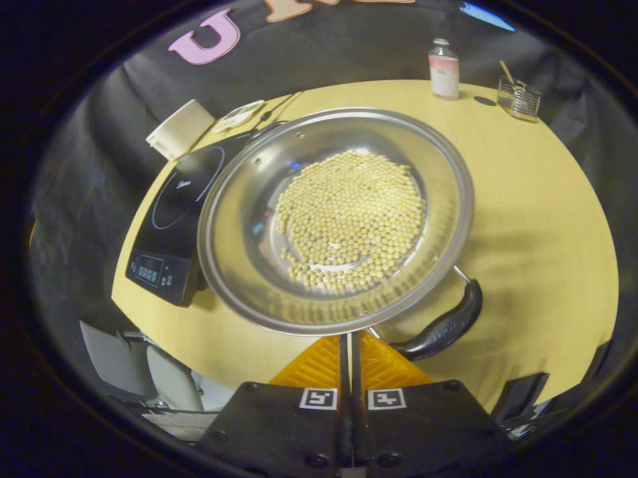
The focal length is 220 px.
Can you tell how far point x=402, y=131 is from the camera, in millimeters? Approximately 188 mm
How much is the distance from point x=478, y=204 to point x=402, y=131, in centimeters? Approximately 12.9 cm
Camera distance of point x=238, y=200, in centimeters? Approximately 24.1 cm
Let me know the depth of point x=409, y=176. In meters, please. Approximately 0.206 m
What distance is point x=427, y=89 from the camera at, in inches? Approximately 13.4 in
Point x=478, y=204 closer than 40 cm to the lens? Yes
